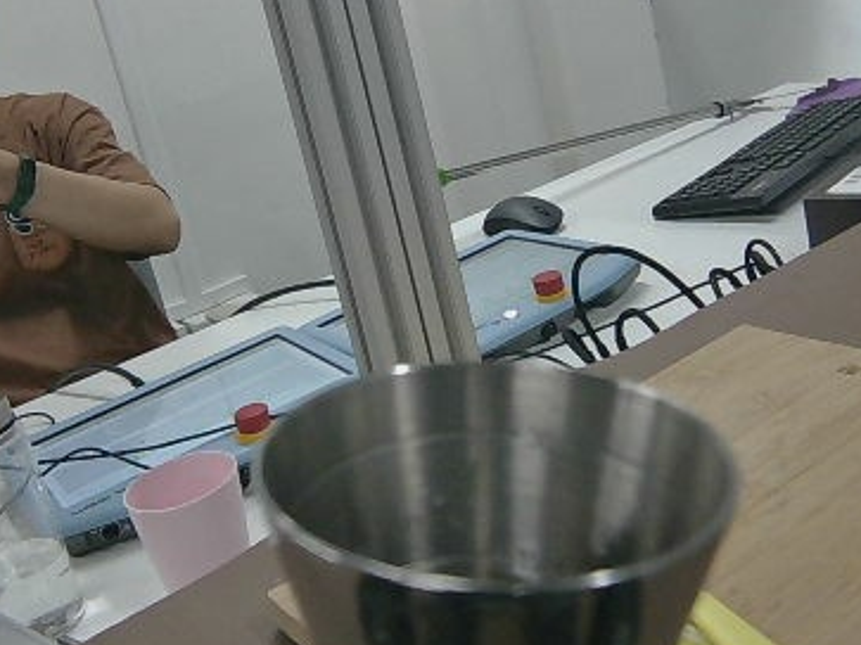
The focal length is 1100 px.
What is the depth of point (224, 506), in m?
0.704
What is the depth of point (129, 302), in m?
1.526
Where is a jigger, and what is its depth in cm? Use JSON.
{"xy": [499, 532], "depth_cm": 13.9}
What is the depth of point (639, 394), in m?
0.133
